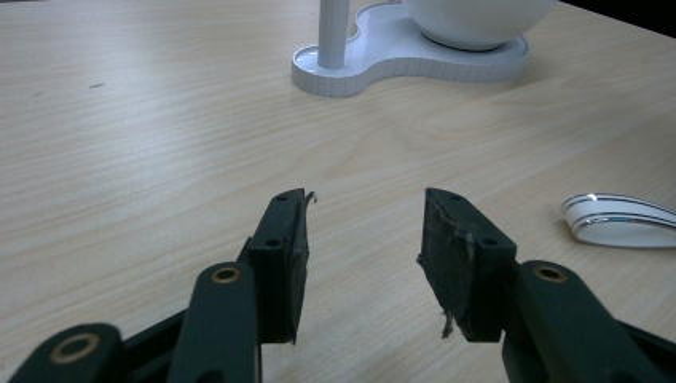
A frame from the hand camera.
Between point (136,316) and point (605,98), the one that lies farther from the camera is point (605,98).
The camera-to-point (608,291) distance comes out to 15.0 cm.
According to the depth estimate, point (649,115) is 27.6 cm from the camera.
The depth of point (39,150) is 17.9 cm.
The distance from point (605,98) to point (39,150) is 40.3 cm.
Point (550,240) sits 16.8 cm from the camera.
